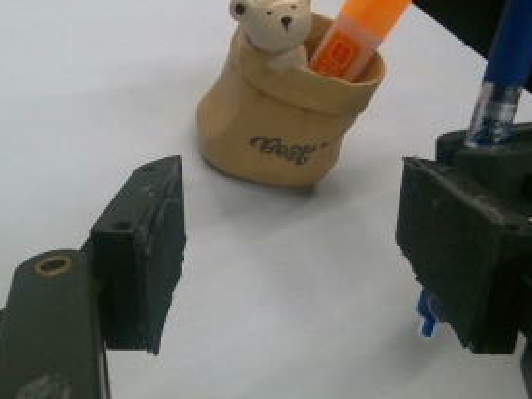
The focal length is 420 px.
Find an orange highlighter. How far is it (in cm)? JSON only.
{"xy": [366, 8], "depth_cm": 20.3}
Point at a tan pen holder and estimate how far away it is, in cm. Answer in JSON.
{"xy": [279, 124], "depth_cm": 20.5}
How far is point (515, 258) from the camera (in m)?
0.070
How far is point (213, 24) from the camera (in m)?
0.353
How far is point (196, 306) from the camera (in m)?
0.180
